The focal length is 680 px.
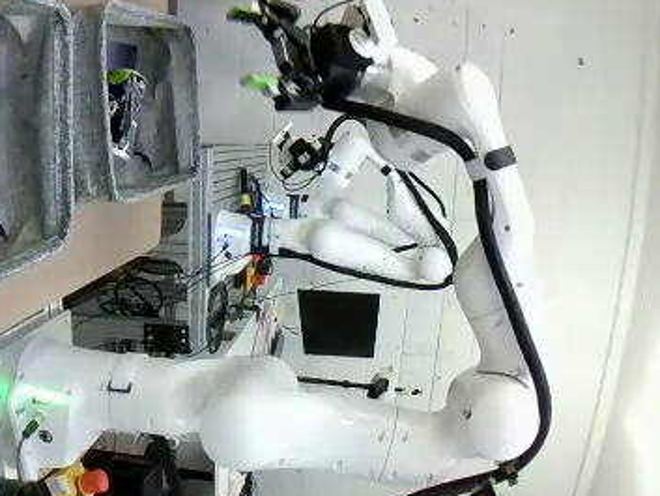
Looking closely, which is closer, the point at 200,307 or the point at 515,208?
the point at 515,208

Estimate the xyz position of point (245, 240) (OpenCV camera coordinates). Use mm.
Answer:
(-253, -24, 2056)

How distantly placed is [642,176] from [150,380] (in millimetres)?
3237

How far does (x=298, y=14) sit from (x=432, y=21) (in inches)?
115.09

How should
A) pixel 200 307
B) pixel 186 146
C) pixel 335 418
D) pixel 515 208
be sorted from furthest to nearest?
pixel 200 307 → pixel 186 146 → pixel 335 418 → pixel 515 208

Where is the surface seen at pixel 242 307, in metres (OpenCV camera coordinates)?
(-0.306, 0.208, 2.359)

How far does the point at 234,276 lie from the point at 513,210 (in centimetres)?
163.5

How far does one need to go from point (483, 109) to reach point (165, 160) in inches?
17.28

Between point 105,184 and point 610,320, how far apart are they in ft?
11.132

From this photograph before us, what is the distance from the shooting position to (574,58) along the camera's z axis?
11.245ft

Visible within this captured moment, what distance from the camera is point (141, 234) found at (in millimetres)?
995

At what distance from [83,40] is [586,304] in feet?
11.044

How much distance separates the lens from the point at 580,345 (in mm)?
3565

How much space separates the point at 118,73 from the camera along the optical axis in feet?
2.583

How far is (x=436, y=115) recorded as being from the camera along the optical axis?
816mm

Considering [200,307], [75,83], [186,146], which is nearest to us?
[75,83]

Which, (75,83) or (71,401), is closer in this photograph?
(75,83)

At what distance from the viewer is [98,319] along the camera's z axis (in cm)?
205.1

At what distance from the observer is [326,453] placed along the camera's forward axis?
83.8 cm

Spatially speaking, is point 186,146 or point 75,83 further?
point 186,146

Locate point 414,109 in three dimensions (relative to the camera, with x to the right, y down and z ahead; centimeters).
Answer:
(10.8, -17.4, 84.3)

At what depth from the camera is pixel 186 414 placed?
2.865ft

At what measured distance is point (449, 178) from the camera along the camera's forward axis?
3.618 m
